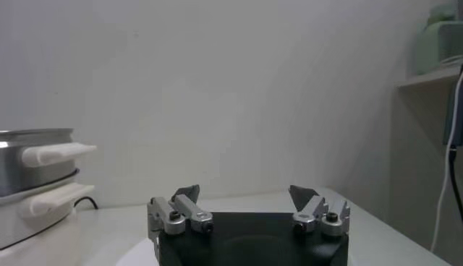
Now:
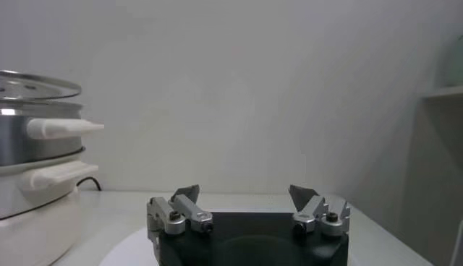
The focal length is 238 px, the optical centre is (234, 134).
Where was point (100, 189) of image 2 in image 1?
[96, 208]
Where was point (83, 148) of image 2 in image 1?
[77, 170]
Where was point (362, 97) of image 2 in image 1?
[342, 92]
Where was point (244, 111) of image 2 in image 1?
[231, 117]
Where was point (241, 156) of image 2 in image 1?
[232, 160]
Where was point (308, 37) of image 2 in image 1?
[285, 41]
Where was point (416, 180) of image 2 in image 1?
[400, 166]
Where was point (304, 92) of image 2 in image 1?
[286, 93]
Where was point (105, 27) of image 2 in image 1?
[87, 48]
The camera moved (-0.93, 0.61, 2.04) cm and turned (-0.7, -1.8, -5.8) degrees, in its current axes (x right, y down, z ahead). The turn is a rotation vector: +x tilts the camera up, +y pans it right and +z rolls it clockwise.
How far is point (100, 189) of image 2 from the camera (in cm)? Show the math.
In image 1: (96, 208)
Lens distortion: small
Corrected for the turn = (96, 208) rotated by (0.7, 1.8, 5.8) degrees = (100, 190)
Parallax in y = 190 - 189 = 1 px, too small to triangulate
Estimated depth: about 64.6 cm
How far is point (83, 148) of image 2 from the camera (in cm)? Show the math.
In image 1: (77, 170)
Lens distortion: small
Corrected for the turn = (77, 170) rotated by (0.7, 1.8, 5.8) degrees = (85, 151)
Parallax in y = 151 - 148 = 3 px, too small to triangulate
Estimated depth: about 37.4 cm
